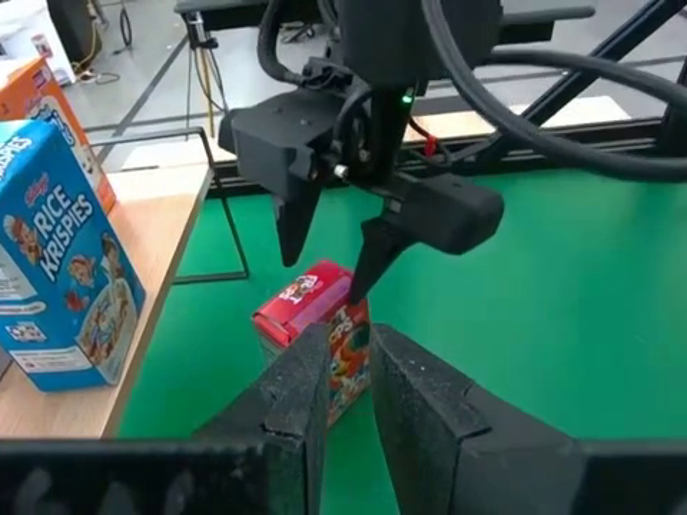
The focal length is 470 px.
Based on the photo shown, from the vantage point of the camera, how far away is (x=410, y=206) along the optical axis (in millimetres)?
247

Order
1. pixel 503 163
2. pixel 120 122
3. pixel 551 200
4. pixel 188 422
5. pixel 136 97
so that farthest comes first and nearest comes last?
pixel 136 97 > pixel 120 122 > pixel 503 163 > pixel 551 200 > pixel 188 422

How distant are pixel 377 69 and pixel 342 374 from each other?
0.229 metres

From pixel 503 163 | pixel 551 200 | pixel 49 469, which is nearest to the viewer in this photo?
pixel 49 469

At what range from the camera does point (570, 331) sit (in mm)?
422

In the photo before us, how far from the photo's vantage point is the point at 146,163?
711 mm

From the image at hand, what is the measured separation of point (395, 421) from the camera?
0.084m

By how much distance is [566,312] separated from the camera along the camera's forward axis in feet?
1.438

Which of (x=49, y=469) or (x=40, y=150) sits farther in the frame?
(x=40, y=150)

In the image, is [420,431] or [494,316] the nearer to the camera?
[420,431]

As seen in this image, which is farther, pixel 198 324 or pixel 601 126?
pixel 601 126

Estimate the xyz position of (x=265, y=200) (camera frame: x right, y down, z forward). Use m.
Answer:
(-0.106, -0.075, 0.615)

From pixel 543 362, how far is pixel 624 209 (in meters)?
0.243

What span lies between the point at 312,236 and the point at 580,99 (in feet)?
1.595

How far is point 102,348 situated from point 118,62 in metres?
4.177

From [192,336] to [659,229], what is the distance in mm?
496

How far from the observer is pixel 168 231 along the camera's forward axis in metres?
0.340

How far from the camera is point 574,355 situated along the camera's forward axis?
404 millimetres

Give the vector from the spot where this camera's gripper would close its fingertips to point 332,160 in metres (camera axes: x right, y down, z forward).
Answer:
(-0.007, -0.068, 0.123)

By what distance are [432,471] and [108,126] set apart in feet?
10.609

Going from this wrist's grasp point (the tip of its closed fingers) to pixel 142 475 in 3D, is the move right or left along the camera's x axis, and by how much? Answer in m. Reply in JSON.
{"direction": "left", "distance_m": 0.017}

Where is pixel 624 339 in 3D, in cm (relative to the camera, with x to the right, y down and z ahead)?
(23.8, 7.0, 41.2)

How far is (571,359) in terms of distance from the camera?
40.1cm

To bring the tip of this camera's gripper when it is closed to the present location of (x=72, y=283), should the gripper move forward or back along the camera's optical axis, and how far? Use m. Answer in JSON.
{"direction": "forward", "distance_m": 0.101}

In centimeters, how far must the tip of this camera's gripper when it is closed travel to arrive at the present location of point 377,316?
34.6

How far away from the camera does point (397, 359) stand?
0.279 ft

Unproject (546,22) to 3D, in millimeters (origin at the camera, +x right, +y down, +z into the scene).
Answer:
(369, -433, 881)
